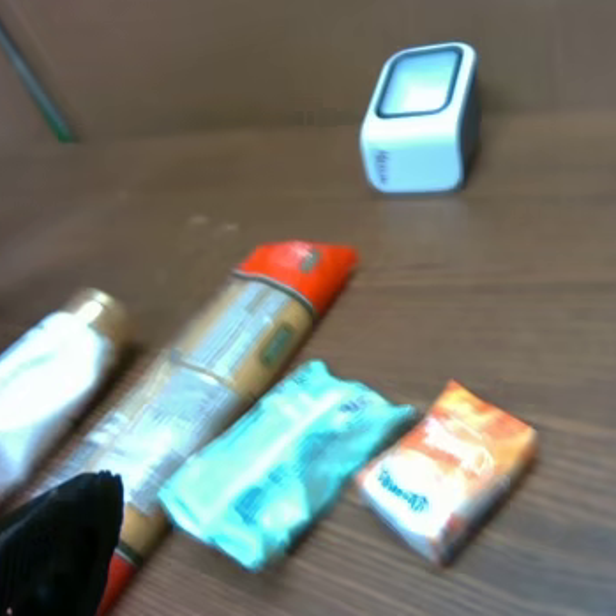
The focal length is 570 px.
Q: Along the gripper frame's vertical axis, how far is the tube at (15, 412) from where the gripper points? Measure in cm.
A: Down: 14.1 centimetres
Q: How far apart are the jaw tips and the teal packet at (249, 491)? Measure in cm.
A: 19.6 centimetres
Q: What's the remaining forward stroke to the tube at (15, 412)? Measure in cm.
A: 21.8 centimetres
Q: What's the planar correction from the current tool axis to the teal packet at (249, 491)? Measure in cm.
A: Left: 6.8 centimetres, down: 12.5 centimetres
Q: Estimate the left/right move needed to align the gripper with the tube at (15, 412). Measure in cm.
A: Left: 23.6 centimetres
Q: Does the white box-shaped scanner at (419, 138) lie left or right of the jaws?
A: Right
